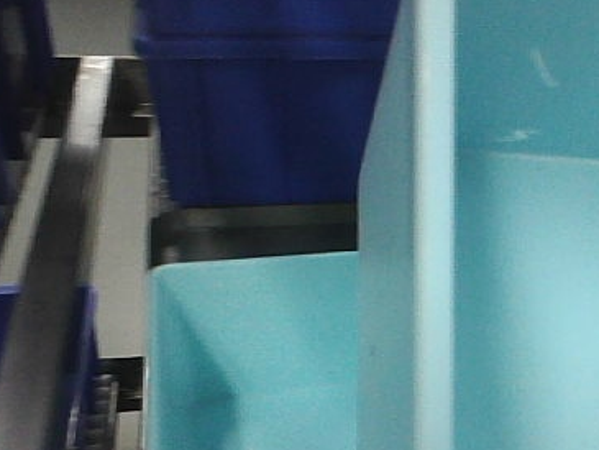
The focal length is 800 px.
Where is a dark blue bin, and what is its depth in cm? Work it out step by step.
Pixel: (265, 119)
Endpoints: (259, 204), (261, 38)
Apparent size = √((261 − 259)² + (204 − 38)²) = 166 px
Physical size ≈ 15.1 cm
Distance = focal length × physical size ÷ apparent size = 800 × 15.1 ÷ 166 = 72.8 cm
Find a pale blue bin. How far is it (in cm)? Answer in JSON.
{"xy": [253, 337], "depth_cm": 51.9}
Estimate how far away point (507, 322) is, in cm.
21.0
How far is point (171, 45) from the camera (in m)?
0.652
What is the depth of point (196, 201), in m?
0.747
